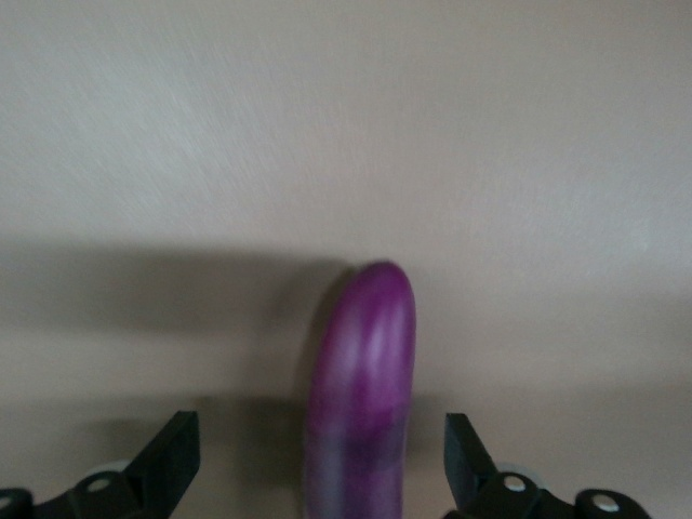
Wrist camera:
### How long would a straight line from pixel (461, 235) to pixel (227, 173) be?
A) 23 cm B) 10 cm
B

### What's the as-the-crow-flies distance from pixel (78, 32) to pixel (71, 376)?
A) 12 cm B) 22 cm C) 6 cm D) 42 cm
A

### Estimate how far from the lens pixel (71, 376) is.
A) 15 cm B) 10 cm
A

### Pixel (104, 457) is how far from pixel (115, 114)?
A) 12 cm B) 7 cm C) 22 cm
A

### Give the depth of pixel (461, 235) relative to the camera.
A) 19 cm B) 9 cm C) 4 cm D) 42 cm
A

